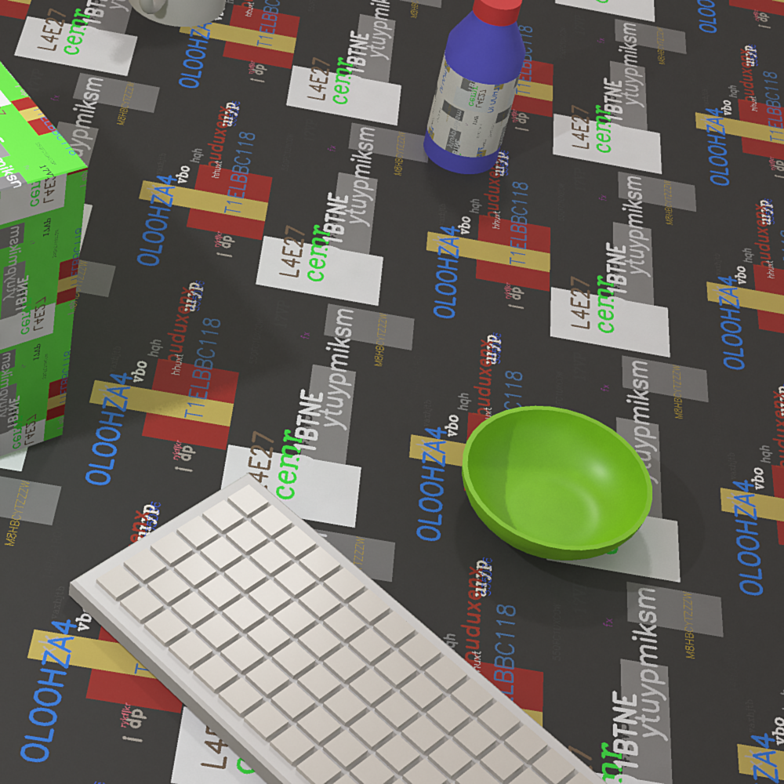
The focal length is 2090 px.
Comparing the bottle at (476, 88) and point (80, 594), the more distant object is the bottle at (476, 88).
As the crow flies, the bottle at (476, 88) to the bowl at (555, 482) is 11.7 in.
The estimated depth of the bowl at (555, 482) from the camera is 48.3 in.
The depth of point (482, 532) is 47.0 in.
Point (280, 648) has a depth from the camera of 42.9 in.
